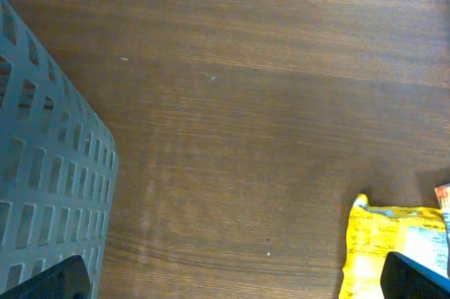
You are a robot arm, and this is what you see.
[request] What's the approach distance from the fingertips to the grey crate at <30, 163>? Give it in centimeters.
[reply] Measured along the approach axis, the fingertips are short of the grey crate at <30, 163> by 10.4 centimeters.
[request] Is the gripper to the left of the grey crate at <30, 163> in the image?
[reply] nope
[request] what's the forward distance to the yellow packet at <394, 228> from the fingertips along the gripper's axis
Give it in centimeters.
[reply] Projected onto the approach axis, the distance from the fingertips to the yellow packet at <394, 228> comes to 20.7 centimeters.
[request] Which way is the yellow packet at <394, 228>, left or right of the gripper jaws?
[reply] To center on the yellow packet at <394, 228>, the arm must translate right.
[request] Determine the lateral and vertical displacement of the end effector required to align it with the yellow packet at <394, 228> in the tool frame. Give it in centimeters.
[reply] To line the gripper up with the yellow packet at <394, 228> in its own frame, it should move 18.4 centimeters to the right and 14.5 centimeters down.
